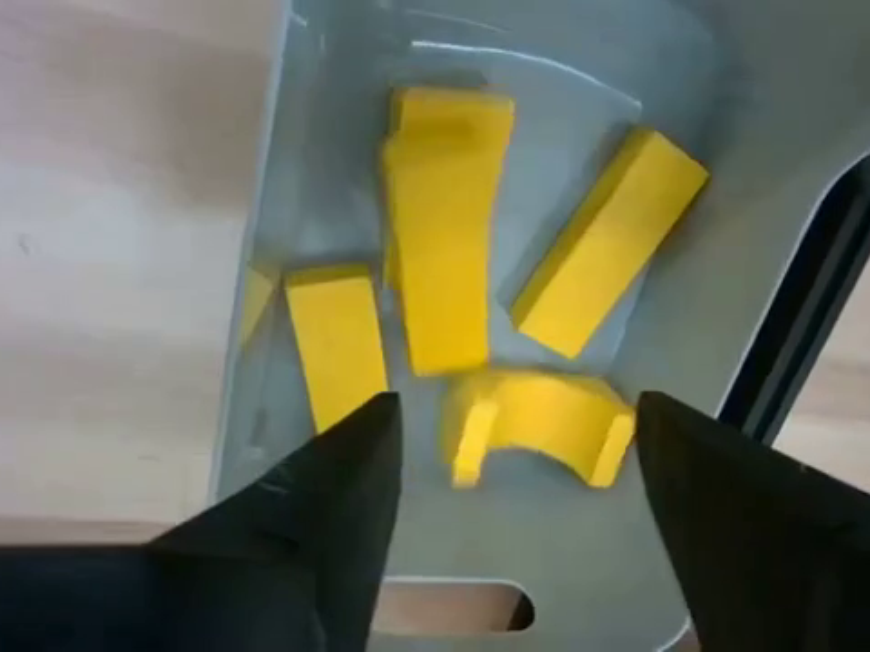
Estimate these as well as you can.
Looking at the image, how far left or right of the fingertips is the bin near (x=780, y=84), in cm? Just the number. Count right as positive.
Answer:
+7.6
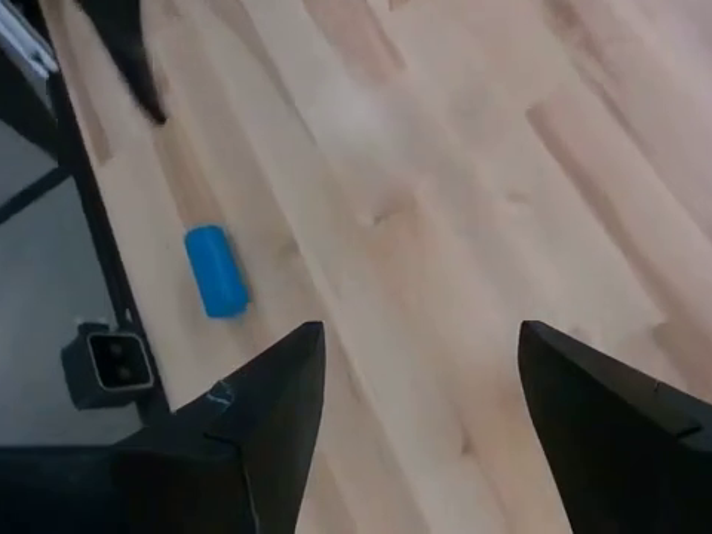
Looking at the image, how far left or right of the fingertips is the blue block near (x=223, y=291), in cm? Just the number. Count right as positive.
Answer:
-12.2
